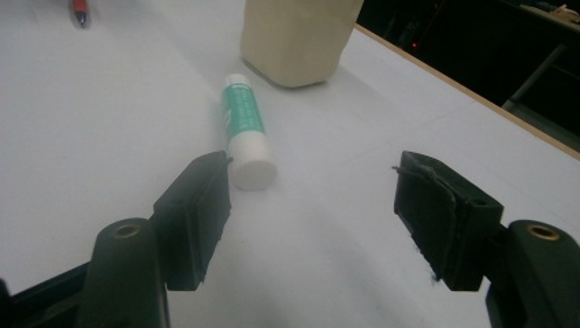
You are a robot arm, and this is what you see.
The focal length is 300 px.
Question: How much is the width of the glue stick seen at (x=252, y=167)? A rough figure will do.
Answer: 2 cm

